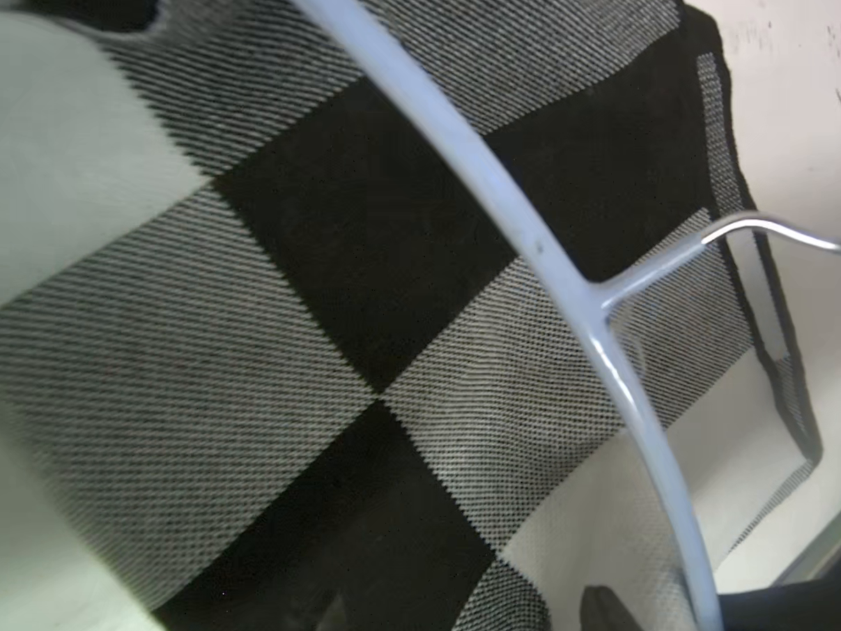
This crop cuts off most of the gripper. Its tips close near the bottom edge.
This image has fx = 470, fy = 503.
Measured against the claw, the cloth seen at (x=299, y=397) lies left.
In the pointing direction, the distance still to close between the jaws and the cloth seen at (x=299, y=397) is 2.4 in.
